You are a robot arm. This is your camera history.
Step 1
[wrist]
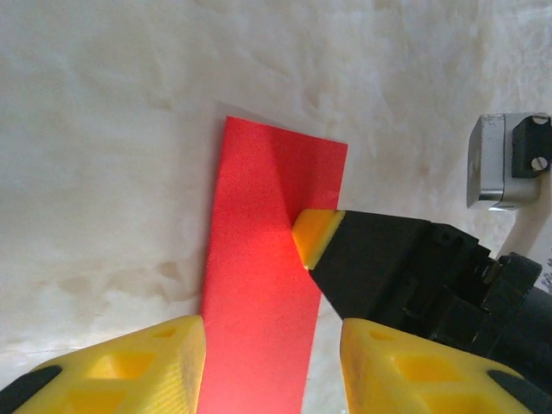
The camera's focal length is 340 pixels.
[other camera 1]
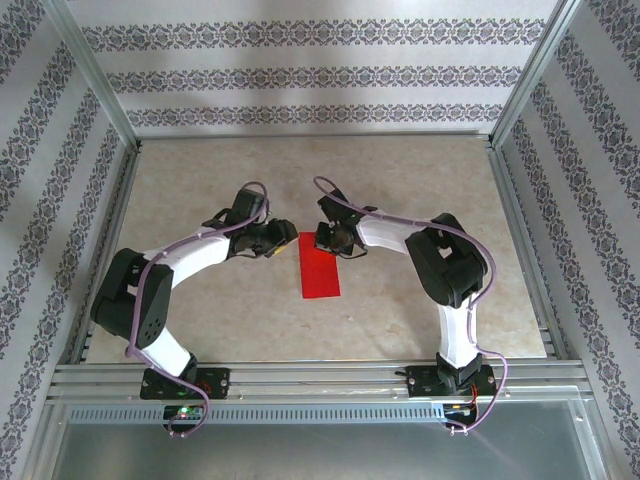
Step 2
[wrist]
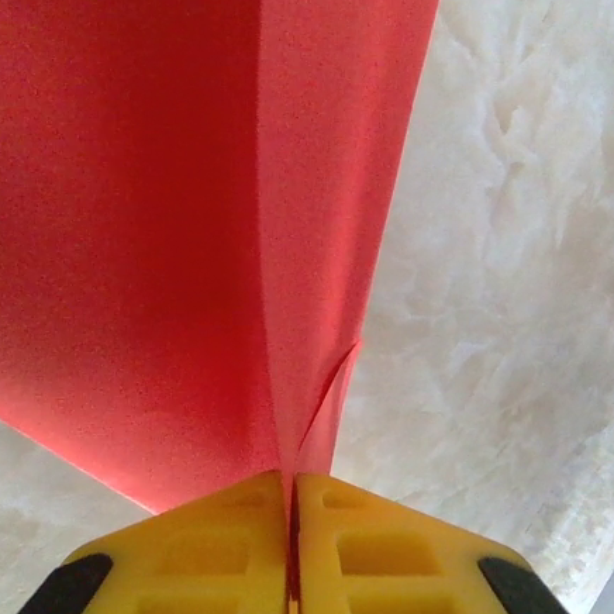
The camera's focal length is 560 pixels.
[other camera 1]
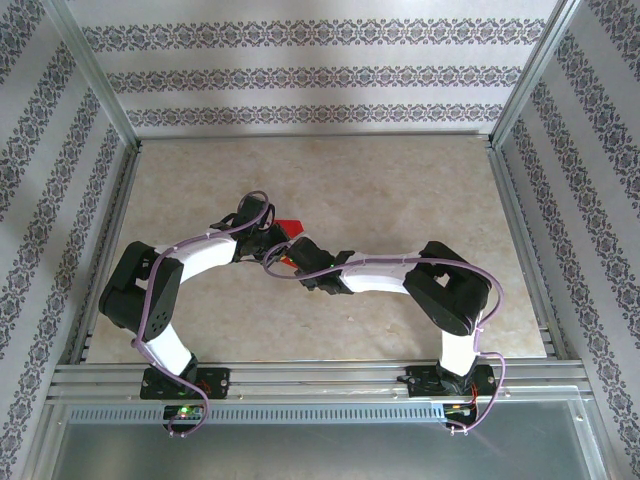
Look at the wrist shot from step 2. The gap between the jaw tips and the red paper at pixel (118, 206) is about 6 cm.
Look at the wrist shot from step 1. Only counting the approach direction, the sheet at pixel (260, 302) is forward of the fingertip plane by 8 cm.
